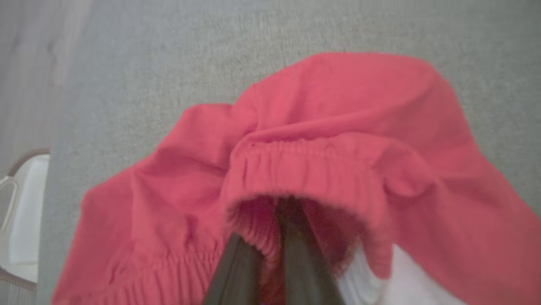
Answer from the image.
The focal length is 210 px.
Which has the larger distance to the camera, the spot at pixel (105, 66) or the spot at pixel (444, 47)? -> the spot at pixel (105, 66)
Which has the larger distance to the camera, the spot at pixel (426, 12) or the spot at pixel (76, 145)? -> the spot at pixel (76, 145)
Which has the larger distance to the camera, the spot at pixel (430, 57) or the spot at pixel (228, 23)? -> the spot at pixel (228, 23)
Give the 3D distance separating the spot at pixel (228, 23) and the spot at pixel (76, 145). (in millimeters) A rough figure will do. -> about 144 millimetres
